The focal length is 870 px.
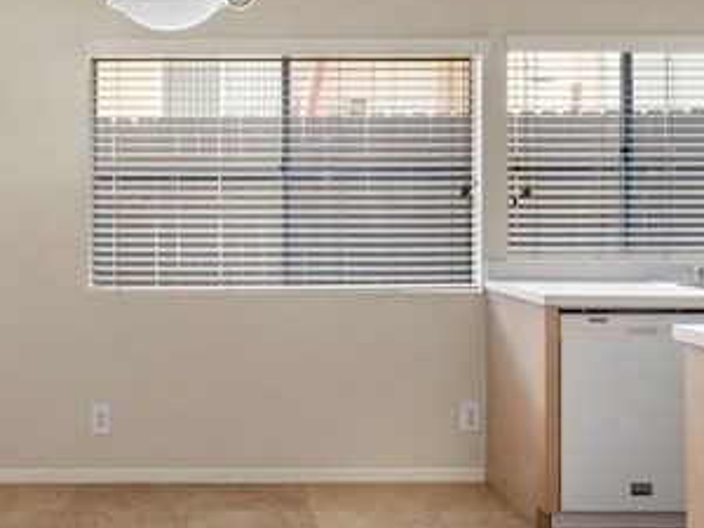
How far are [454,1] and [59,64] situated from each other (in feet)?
5.74

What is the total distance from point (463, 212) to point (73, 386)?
6.24ft

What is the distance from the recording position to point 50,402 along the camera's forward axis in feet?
12.2

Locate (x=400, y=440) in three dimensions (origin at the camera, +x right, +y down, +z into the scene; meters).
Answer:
(0.21, 0.79, 3.93)

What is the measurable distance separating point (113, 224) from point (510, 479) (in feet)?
6.60

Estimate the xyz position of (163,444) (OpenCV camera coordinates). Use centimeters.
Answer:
(-84, 80, 380)

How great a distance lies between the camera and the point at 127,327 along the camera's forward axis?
12.4 feet

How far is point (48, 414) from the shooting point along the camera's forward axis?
3.73 m

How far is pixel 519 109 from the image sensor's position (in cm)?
400

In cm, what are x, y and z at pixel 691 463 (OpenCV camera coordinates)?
(83, 50, 226)

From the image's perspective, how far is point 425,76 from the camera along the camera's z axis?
398 cm

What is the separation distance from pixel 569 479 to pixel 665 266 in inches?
47.7

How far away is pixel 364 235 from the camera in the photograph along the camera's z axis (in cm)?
395

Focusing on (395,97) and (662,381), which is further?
(395,97)

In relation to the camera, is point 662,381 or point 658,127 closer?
point 662,381

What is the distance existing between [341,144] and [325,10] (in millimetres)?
587

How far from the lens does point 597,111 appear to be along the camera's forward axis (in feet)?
13.2

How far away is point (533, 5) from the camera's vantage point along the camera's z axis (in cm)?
397

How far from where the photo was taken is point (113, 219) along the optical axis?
3804 mm

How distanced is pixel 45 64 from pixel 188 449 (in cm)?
180
